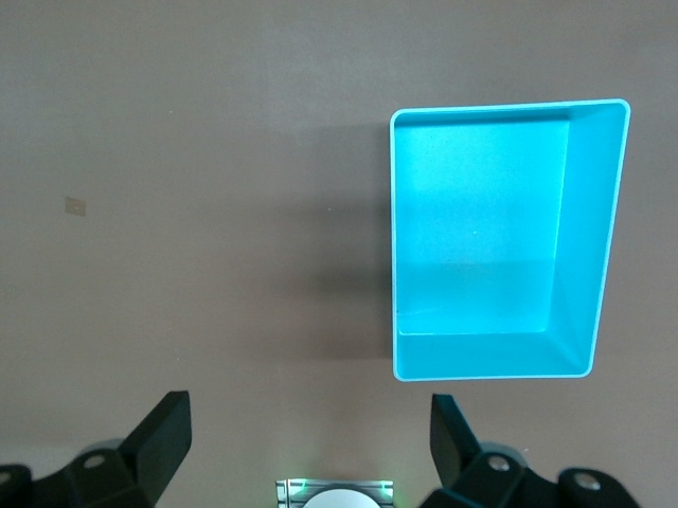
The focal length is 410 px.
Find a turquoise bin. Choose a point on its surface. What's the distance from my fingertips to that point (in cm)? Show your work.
Where the fingertips would meet: at (314, 404), depth ≈ 16.4 cm
Turquoise bin: at (504, 191), depth ≈ 53.4 cm
Ahead = object depth - fingertip depth = 53.4 - 16.4 = 37.0 cm
Right of the fingertips ≈ 22.4 cm
Down from the fingertips ≈ -14.4 cm
Distance = √(ahead² + right² + down²) = √(37.0² + 22.4² + (-14.4)²) = 45.6 cm
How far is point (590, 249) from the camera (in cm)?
47.6
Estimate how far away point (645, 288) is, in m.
0.564
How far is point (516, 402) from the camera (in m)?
0.625
